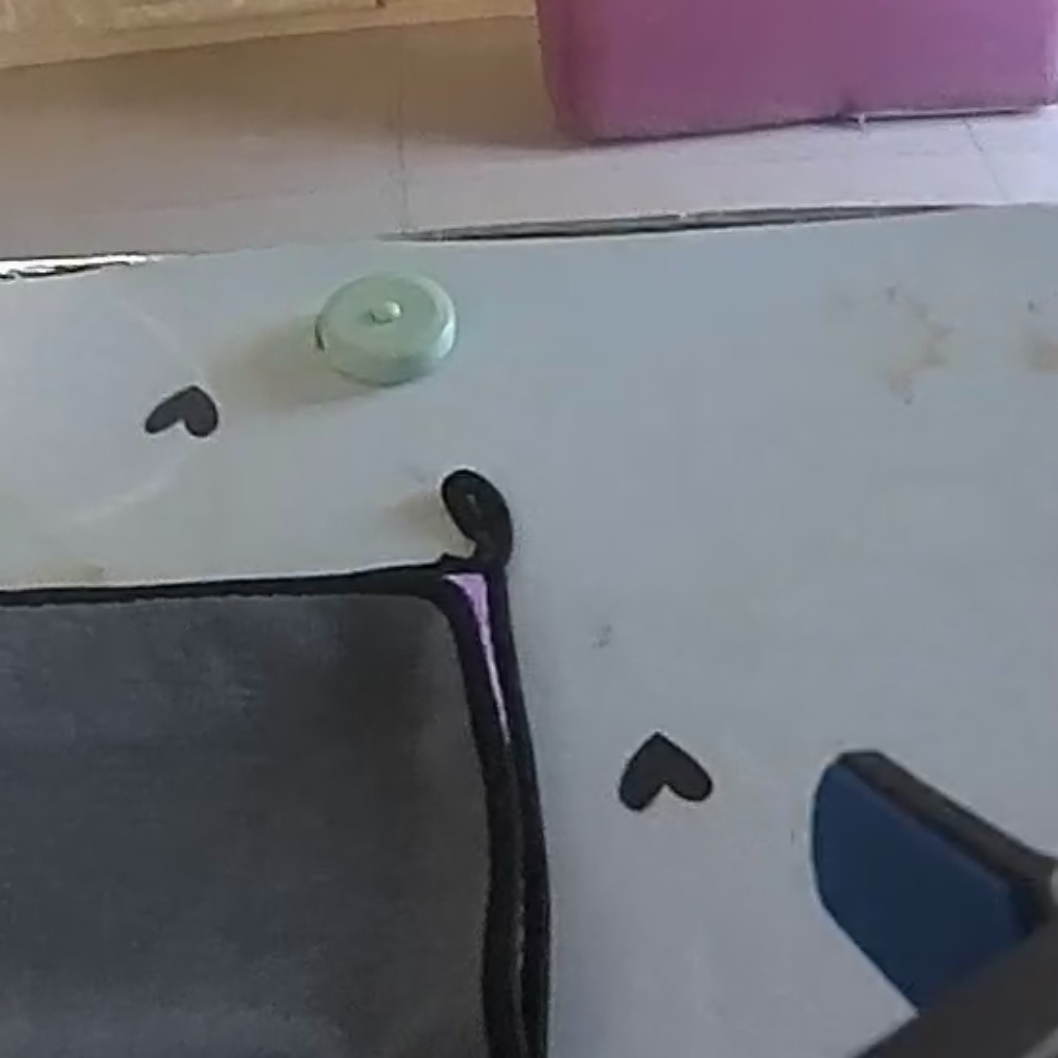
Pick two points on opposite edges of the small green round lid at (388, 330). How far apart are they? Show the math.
Real size ≈ 5.2 cm
Edge pixels: (315, 330), (456, 330)
Apparent size = 456 − 315 = 141 px
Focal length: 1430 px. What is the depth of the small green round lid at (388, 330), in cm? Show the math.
Distance = focal length × real size ÷ apparent size = 1430 × 5.2 ÷ 141 = 52.7 cm
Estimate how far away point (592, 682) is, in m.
0.421
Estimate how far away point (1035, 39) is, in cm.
175.5
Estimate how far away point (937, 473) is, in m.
0.462
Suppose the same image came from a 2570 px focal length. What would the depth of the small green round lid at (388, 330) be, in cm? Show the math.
Distance = focal length × real size ÷ apparent size = 2570 × 5.2 ÷ 141 = 94.8 cm
